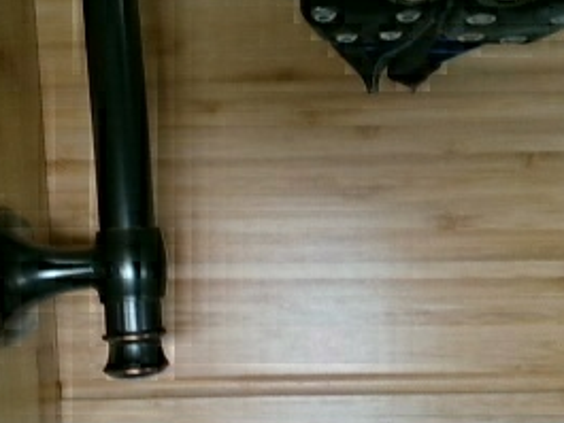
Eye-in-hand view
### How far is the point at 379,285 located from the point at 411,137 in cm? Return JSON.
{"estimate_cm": 7.2}

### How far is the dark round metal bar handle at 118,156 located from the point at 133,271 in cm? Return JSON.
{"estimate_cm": 4.5}

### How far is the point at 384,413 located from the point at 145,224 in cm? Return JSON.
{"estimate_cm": 14.5}

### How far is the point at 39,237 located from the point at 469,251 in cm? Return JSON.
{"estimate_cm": 19.9}

